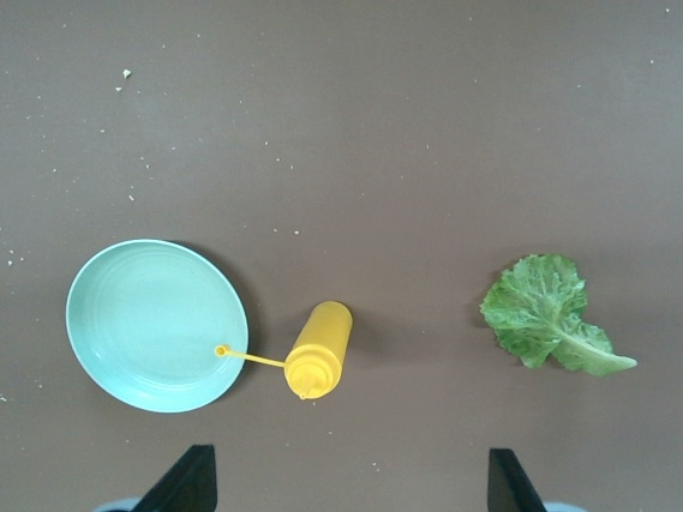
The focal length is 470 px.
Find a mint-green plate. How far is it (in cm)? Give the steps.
Pixel: (150, 306)
Endpoints: (90, 259), (223, 392)
Apparent span = √((223 − 90)² + (392 − 259)²) = 188 px
True span ≈ 19.9 cm
Depth = focal length × true span / apparent span = 470 × 19.9 / 188 = 49.8 cm
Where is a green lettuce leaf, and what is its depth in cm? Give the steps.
Pixel: (534, 306)
Endpoints: (513, 267), (578, 369)
Apparent span = √((578 − 513)² + (369 − 267)²) = 121 px
True span ≈ 13.7 cm
Depth = focal length × true span / apparent span = 470 × 13.7 / 121 = 53.2 cm
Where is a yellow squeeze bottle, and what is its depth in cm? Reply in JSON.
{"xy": [316, 359], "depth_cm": 37.2}
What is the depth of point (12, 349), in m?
0.538
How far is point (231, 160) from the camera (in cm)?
48.1
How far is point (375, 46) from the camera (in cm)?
45.2
